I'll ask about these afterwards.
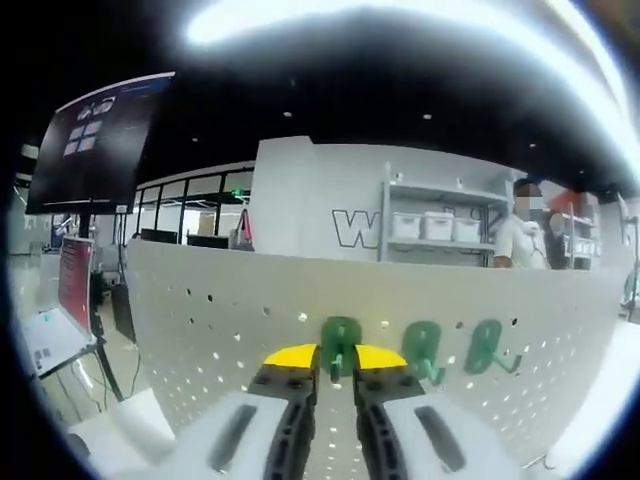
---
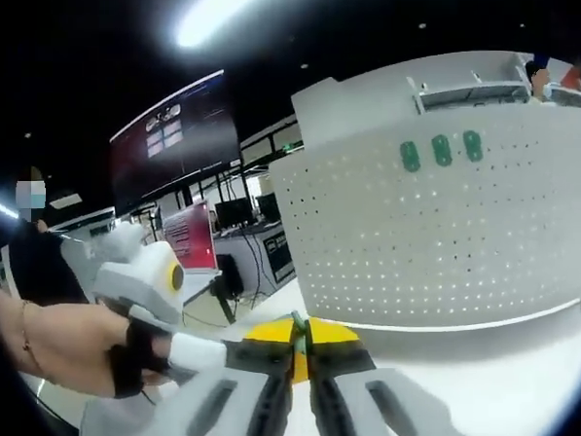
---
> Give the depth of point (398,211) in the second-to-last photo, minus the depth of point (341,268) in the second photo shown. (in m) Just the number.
2.02
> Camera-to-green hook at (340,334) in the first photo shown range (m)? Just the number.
0.12
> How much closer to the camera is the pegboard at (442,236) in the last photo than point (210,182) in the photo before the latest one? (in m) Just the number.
3.30
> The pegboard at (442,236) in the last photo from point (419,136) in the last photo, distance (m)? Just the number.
0.15
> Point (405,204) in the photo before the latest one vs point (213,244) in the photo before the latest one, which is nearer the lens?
point (405,204) in the photo before the latest one
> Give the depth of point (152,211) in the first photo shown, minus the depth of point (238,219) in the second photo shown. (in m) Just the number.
0.67
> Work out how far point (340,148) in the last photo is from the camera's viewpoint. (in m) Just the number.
0.32
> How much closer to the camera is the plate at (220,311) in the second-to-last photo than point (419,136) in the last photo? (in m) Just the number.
0.10
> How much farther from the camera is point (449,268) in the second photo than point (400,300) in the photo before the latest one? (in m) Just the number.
0.13
